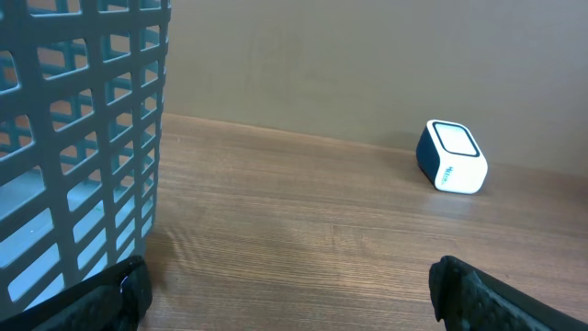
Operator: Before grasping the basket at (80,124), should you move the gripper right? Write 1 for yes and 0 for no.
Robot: 0
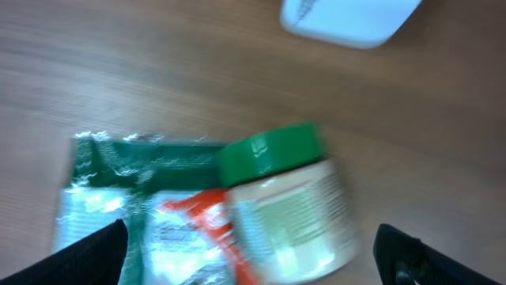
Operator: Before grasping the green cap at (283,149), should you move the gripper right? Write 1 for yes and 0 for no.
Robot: 1
